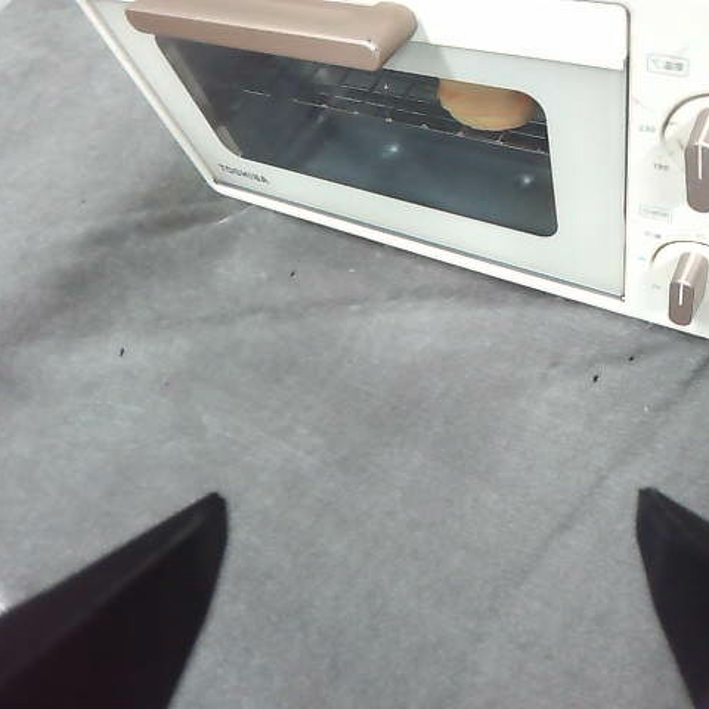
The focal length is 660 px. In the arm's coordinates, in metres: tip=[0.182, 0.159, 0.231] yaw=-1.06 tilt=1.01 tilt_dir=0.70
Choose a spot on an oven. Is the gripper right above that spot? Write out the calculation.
Oven: at (596, 133)
Where the gripper would land: (566, 691)
Gap right in the picture ≈ 0.047 m
Gap up in the picture ≈ 0.172 m
Picture right, in the arm's axes = (cos(yaw), sin(yaw)) = (cos(-1.06), sin(-1.06)) = (0.489, -0.872)
Picture up, in the arm's axes = (-sin(yaw), cos(yaw)) = (0.872, 0.489)
Move = gap right · picture right + gap up · picture up = 0.047 · (0.489, -0.872) + 0.172 · (0.872, 0.489) = (0.173, 0.043) m
Target = tip + move = (0.182, 0.159) + (0.173, 0.043) = (0.355, 0.202) m
Length of the move = √(0.173² + 0.043²) = 0.178 m
Lined up (within 0.02 m)? 0.178 ≥ 0.02, so no
